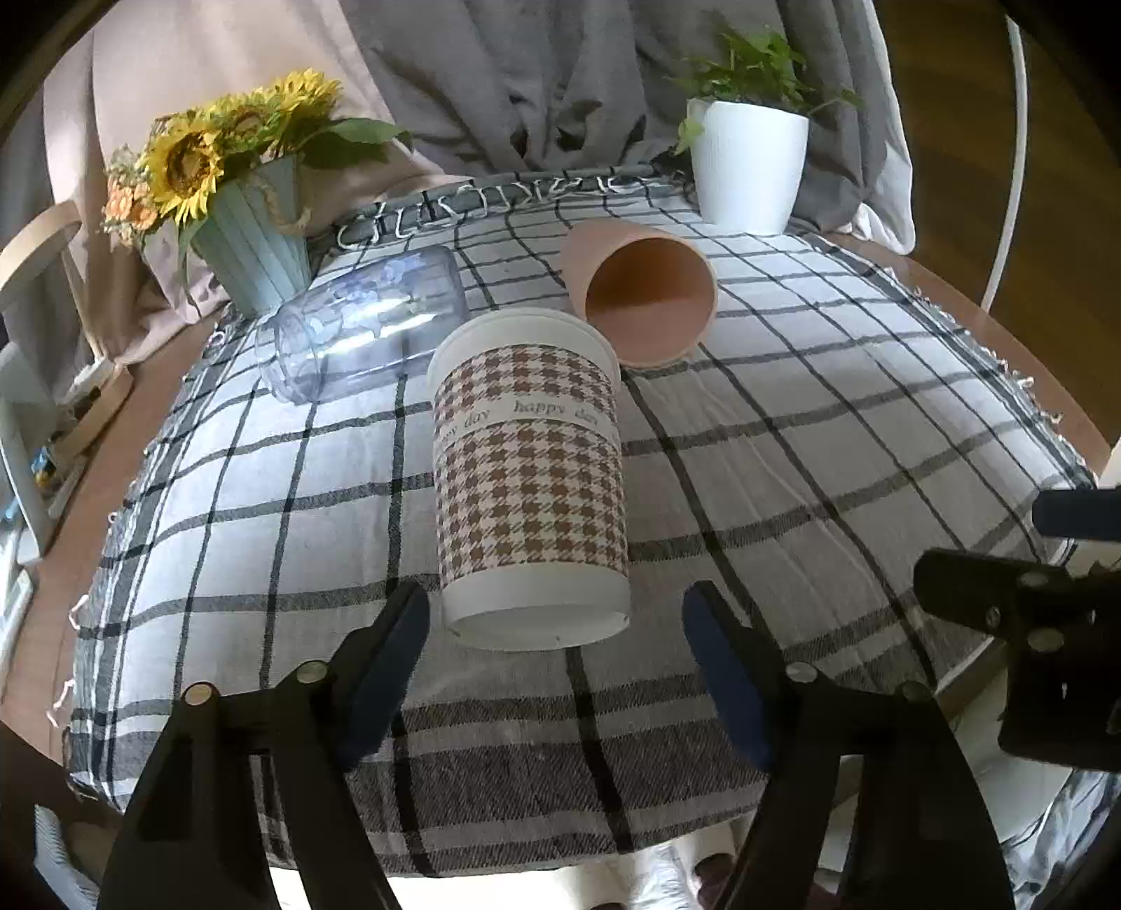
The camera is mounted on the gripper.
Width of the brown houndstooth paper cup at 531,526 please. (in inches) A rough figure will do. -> Around 2 inches
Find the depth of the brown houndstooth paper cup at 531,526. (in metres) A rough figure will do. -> Around 0.10 metres
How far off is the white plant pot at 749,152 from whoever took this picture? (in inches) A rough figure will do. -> Around 13 inches
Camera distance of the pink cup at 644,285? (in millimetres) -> Around 248 millimetres
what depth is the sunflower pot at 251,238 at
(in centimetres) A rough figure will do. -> Around 31 centimetres
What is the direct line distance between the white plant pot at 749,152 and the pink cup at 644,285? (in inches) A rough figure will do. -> Around 11 inches
